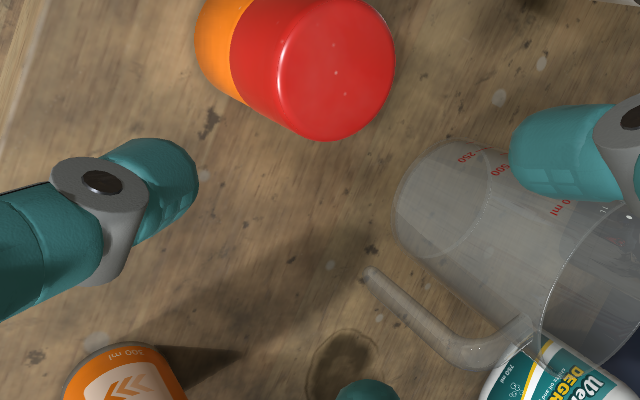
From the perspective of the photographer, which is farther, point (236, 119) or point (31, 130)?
point (236, 119)

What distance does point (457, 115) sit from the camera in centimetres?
43.8

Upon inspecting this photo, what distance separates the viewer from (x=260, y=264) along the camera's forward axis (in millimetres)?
393

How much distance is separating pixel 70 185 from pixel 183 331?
0.279 meters

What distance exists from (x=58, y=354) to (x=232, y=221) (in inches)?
4.85

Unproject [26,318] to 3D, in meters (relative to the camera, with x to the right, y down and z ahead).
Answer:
(-0.157, 0.064, 0.324)

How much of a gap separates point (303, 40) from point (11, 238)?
0.553ft

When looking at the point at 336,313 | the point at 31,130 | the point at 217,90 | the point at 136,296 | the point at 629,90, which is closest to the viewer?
the point at 31,130

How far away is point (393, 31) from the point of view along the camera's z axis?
0.380 m

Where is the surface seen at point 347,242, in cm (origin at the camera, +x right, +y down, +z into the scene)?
(1.9, 3.0, 42.7)

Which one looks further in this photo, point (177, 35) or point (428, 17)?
point (428, 17)

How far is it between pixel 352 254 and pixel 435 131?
10.6 cm

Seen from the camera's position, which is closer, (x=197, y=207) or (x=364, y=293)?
(x=197, y=207)

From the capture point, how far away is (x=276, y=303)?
413 mm

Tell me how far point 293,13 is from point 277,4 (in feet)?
0.057

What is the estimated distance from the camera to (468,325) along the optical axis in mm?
544

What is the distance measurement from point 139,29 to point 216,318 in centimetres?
18.7

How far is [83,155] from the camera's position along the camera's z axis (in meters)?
0.307

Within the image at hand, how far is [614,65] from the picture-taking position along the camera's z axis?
1.687 feet

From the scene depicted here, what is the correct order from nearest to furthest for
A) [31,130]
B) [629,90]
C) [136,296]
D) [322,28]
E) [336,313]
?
[322,28] < [31,130] < [136,296] < [336,313] < [629,90]

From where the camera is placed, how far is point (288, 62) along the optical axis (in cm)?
24.6

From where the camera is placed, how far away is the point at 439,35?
40.1cm

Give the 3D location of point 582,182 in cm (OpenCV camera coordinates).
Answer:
(5.6, -0.4, 13.0)
